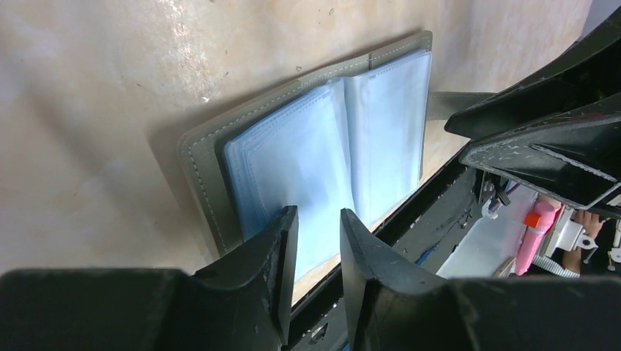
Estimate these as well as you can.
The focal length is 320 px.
does pixel (568, 97) sit further than 3 inches away from the lens Yes
How far away does pixel (192, 129) sit from the point where this was shot? 4.3 inches
How far apart are pixel (203, 285) and pixel (568, 97) in real space, point to point? 8.9 inches
